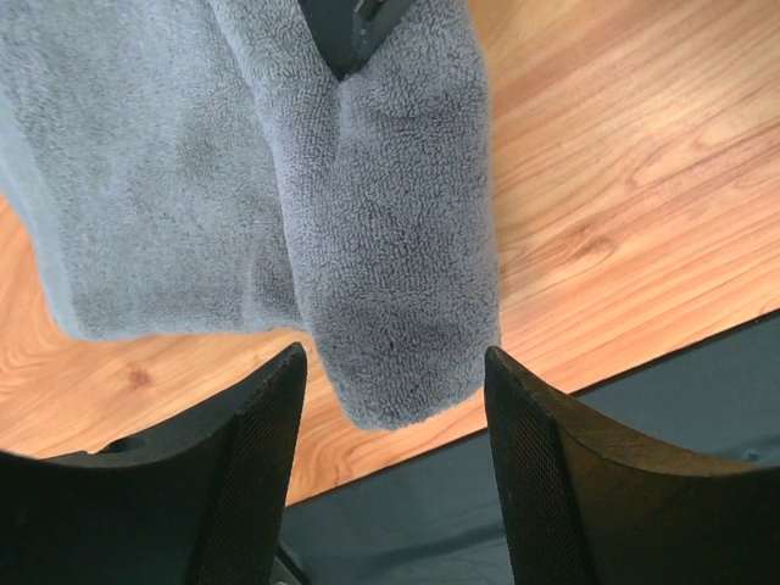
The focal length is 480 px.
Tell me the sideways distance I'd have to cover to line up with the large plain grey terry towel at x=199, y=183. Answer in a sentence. The TCP must translate sideways to align with the large plain grey terry towel, by 8.3 centimetres to the left.
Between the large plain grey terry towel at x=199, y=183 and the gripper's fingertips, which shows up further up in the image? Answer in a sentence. The large plain grey terry towel at x=199, y=183 is further up in the image.
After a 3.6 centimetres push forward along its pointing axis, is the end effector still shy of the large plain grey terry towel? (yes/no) Yes
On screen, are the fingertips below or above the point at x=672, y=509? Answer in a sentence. The fingertips appear above the point at x=672, y=509 in the 2D image.
